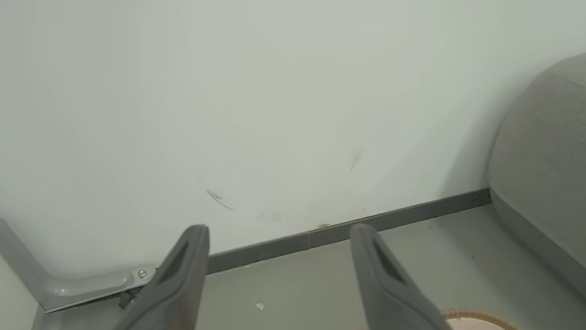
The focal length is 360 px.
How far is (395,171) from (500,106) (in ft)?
0.71

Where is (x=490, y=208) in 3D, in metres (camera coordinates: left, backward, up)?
(-0.432, -0.762, -0.094)

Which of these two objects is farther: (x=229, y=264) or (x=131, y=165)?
(x=229, y=264)

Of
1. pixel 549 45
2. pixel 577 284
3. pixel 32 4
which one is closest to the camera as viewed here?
pixel 32 4

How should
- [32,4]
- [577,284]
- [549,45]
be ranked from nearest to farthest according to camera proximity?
1. [32,4]
2. [577,284]
3. [549,45]

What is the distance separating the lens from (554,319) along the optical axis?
21.00 inches

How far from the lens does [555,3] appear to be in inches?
22.63

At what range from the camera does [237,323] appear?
23.15 inches

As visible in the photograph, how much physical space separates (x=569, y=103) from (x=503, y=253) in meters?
0.30

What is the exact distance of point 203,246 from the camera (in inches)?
3.71

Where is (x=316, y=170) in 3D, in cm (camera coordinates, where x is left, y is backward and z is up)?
(-4.3, -64.2, -1.1)

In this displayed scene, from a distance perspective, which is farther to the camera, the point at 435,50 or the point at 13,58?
the point at 435,50

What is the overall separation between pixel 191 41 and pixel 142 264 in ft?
1.34

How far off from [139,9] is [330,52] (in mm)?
267

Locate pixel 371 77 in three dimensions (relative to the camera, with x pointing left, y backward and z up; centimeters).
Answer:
(-12.4, -58.1, 13.8)

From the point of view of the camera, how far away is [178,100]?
1.753 ft

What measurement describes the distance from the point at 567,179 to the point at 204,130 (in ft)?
1.77

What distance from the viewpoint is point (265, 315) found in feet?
1.96

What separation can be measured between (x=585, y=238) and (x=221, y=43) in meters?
0.58

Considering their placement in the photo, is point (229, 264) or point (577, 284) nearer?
point (577, 284)

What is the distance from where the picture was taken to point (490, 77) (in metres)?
0.62

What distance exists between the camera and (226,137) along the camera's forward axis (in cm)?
57.6

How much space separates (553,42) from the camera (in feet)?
1.99
